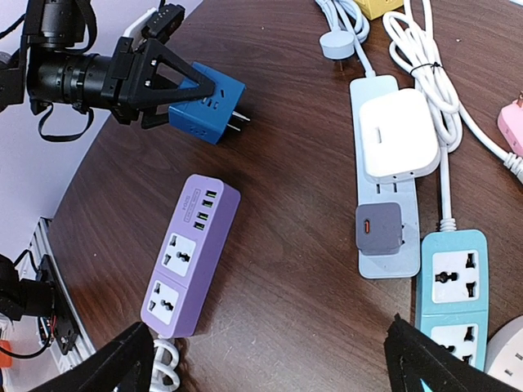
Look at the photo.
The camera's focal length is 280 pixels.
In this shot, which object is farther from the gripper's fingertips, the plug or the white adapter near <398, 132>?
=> The plug.
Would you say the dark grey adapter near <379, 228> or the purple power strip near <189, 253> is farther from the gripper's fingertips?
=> The purple power strip.
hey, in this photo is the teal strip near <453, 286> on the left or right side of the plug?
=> Right.
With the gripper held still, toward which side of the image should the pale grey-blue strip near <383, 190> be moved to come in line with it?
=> Left.
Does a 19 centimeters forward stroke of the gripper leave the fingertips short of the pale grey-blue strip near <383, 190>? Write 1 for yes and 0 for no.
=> 0
